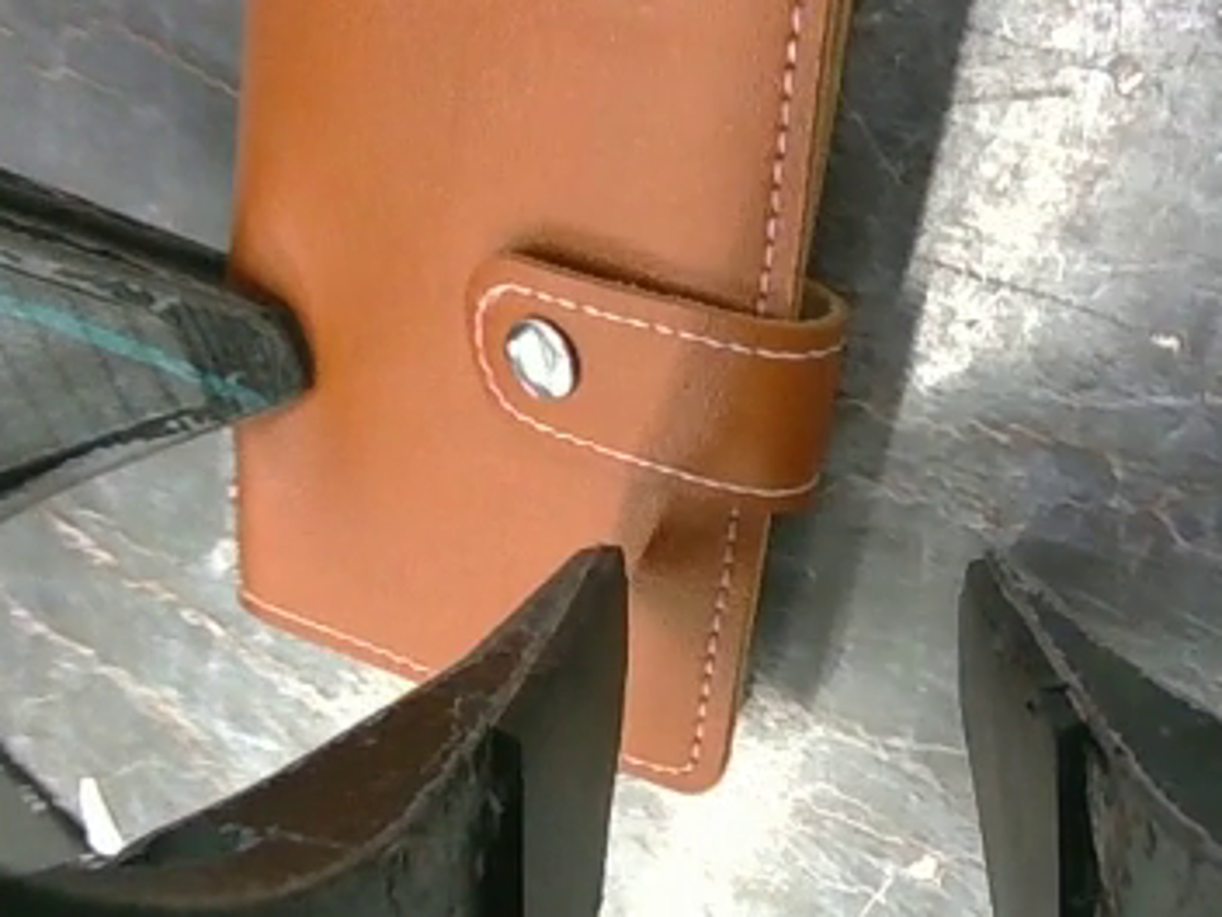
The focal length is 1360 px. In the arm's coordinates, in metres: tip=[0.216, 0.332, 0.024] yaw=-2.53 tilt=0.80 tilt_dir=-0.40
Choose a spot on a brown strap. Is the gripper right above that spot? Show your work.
Brown strap: at (702, 397)
Spot straight below the gripper: (847, 547)
Error right in the image ≈ -0.007 m
Error up in the image ≈ 0.022 m
Image right, in the arm's axes = (cos(yaw), sin(yaw)) = (cos(-2.53), sin(-2.53)) = (-0.819, -0.574)
Image up, in the arm's axes = (-sin(yaw), cos(yaw)) = (0.574, -0.819)
Move = error right * image right + error up * image up = -0.007 * (-0.819, -0.574) + 0.022 * (0.574, -0.819) = (0.018, -0.014) m
New position = tip + move = (0.216, 0.332) + (0.018, -0.014) = (0.234, 0.318) m
Distance to move = sqrt(0.018^2 + (-0.014)^2) = 0.023 m
Lined up (within 0.02 m)? 0.023 >= 0.02, so no
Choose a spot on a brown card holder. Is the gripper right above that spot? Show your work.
Brown card holder: at (532, 130)
Spot straight below the gripper: (847, 547)
Error right in the image ≈ -0.026 m
Error up in the image ≈ 0.049 m
Image right, in the arm's axes = (cos(yaw), sin(yaw)) = (cos(-2.53), sin(-2.53)) = (-0.819, -0.574)
Image up, in the arm's axes = (-sin(yaw), cos(yaw)) = (0.574, -0.819)
Move = error right * image right + error up * image up = -0.026 * (-0.819, -0.574) + 0.049 * (0.574, -0.819) = (0.049, -0.025) m
New position = tip + move = (0.216, 0.332) + (0.049, -0.025) = (0.265, 0.307) m
Distance to move = sqrt(0.049^2 + (-0.025)^2) = 0.055 m
Lined up (within 0.02 m)? 0.055 >= 0.02, so no
